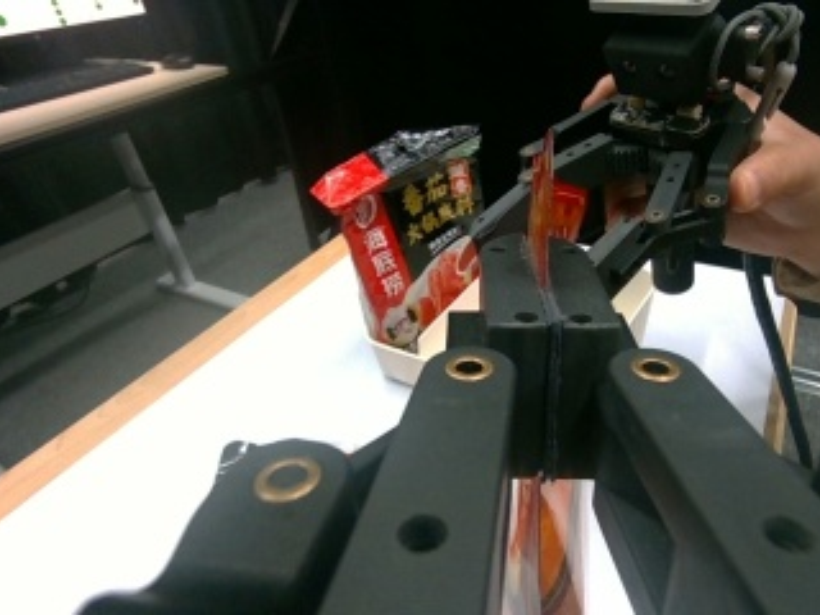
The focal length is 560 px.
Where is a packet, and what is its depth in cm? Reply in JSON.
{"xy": [403, 198], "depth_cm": 45.4}
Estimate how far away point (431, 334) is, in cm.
47.6
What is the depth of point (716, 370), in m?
0.496
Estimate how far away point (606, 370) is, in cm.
7.9
